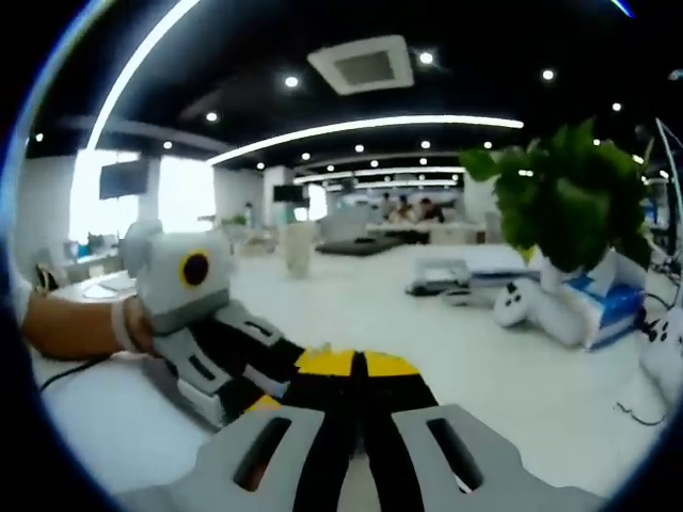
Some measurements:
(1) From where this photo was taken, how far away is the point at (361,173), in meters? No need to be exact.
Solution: about 5.62 meters
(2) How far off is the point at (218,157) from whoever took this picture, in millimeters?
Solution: about 4521 millimeters
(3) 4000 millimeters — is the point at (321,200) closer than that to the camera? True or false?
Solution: false
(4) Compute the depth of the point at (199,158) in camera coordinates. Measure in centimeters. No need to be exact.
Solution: about 420 centimeters
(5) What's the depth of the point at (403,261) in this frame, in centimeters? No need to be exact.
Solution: about 66 centimeters
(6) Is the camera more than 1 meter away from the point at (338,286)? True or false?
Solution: false
